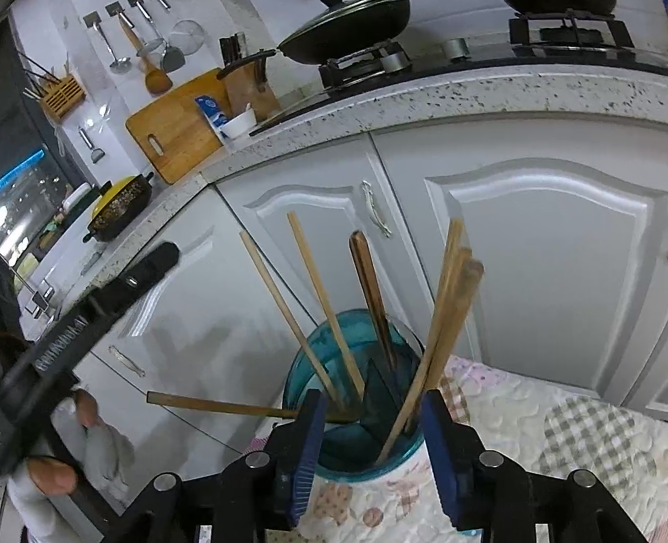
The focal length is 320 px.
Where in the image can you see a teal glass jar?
(299,378)

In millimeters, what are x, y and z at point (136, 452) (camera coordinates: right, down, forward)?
(-492, 402, 560)

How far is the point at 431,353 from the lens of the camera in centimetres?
14.1

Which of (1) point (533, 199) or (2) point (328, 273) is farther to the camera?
(2) point (328, 273)

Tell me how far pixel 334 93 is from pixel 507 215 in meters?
0.395

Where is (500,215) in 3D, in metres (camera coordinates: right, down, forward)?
(0.218, -0.081, 0.379)

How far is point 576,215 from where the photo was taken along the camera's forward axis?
302 mm

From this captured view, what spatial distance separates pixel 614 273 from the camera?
30.7 centimetres

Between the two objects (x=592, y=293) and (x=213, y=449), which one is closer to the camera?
(x=592, y=293)

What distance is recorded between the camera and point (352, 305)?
790 millimetres

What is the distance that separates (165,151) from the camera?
84.1 cm

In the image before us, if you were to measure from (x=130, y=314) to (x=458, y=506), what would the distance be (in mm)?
700

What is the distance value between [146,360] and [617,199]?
87.1 centimetres

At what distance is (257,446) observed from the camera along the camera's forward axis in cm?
35.5

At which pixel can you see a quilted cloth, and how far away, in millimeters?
(597, 448), 174 millimeters

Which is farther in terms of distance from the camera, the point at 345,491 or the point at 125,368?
the point at 125,368

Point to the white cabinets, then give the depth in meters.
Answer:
[545, 242], 0.357 meters

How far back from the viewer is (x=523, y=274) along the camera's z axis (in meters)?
0.418

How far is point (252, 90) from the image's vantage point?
2.802ft

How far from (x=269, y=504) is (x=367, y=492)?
24.8cm
